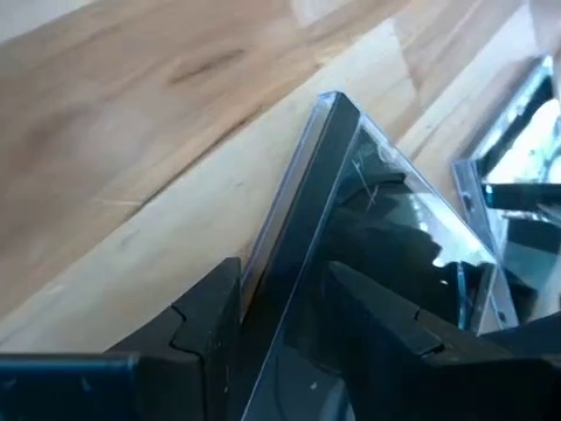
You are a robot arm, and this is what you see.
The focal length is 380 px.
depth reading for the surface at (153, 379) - 3.6 centimeters
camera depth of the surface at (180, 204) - 9.8 centimeters
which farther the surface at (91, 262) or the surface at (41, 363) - The surface at (91, 262)
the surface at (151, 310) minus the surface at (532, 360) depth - 5.5 centimeters
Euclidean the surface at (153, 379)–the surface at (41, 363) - 1.0 centimeters
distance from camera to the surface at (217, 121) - 10.6 centimeters
